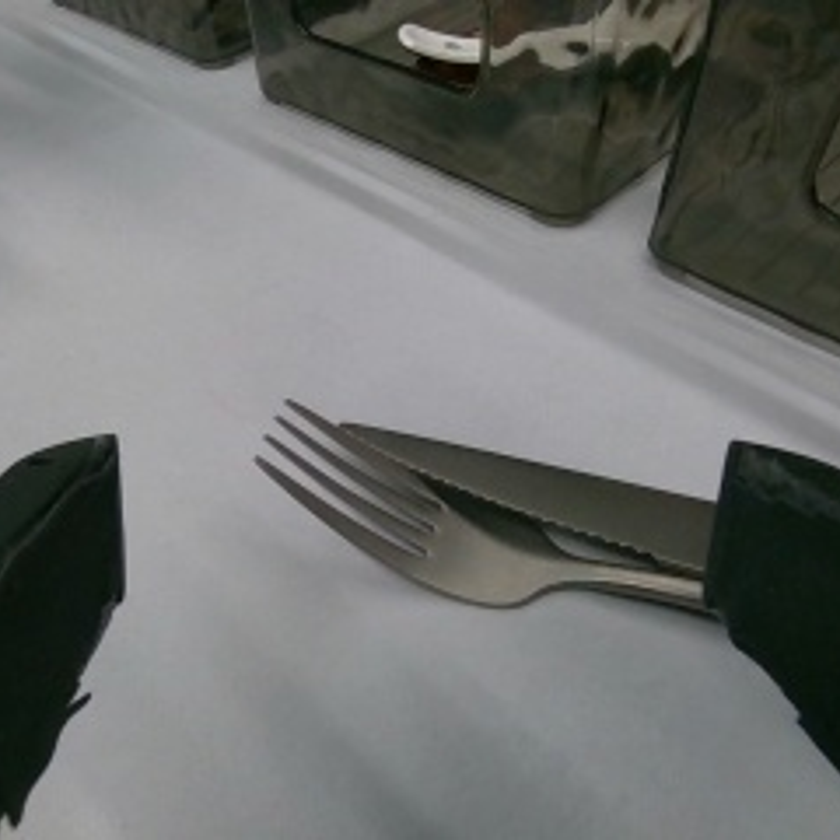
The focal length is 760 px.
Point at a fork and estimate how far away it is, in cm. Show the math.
Pixel: (456, 544)
Opposite edges: (455, 596), (493, 510)
Size in pixels = √((493 - 455)² + (596 - 510)²) = 94 px
Real size ≈ 2.0 cm
Depth = focal length · real size / size in pixels = 760 · 2.0 / 94 = 16.2 cm
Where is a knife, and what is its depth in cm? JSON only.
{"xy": [642, 519], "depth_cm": 15.0}
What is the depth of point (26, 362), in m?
0.211
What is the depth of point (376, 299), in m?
0.213
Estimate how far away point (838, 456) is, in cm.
16.4
